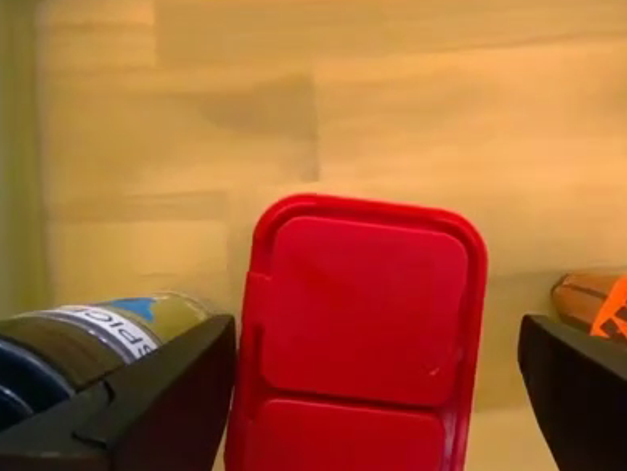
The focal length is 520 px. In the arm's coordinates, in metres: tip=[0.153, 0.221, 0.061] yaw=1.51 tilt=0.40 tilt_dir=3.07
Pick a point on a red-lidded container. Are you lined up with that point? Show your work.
Red-lidded container: at (359, 359)
Going straight down, the gripper lands at: (382, 335)
Error right in the picture ~ -0.005 m
Error up in the picture ~ -0.003 m
Picture right, in the arm's axes = (cos(yaw), sin(yaw)) = (cos(1.51), sin(1.51)) = (0.061, 0.998)
Picture up, in the arm's axes = (-sin(yaw), cos(yaw)) = (-0.998, 0.061)
Move = error right * picture right + error up * picture up = -0.005 * (0.061, 0.998) + (-0.003) * (-0.998, 0.061) = (0.003, -0.005) m
Target = tip + move = (0.153, 0.221) + (0.003, -0.005) = (0.156, 0.216) m
Length of the move = sqrt(0.003**2 + (-0.005)**2) = 0.006 m
Lined up (within 0.02 m)? 0.006 < 0.02, so yes
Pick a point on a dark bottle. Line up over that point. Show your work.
Dark bottle: at (10, 351)
Going straight down, the gripper lands at: (382, 335)
Error right in the picture ~ -0.061 m
Error up in the picture ~ 0.001 m
Picture right, in the arm's axes = (cos(yaw), sin(yaw)) = (cos(1.51), sin(1.51)) = (0.061, 0.998)
Picture up, in the arm's axes = (-sin(yaw), cos(yaw)) = (-0.998, 0.061)
Move = error right * picture right + error up * picture up = -0.061 * (0.061, 0.998) + 0.001 * (-0.998, 0.061) = (-0.005, -0.061) m
Target = tip + move = (0.153, 0.221) + (-0.005, -0.061) = (0.148, 0.160) m
Length of the move = sqrt((-0.005)**2 + (-0.061)**2) = 0.061 m
Lined up already (within 0.02 m)? 0.061 >= 0.02, so no
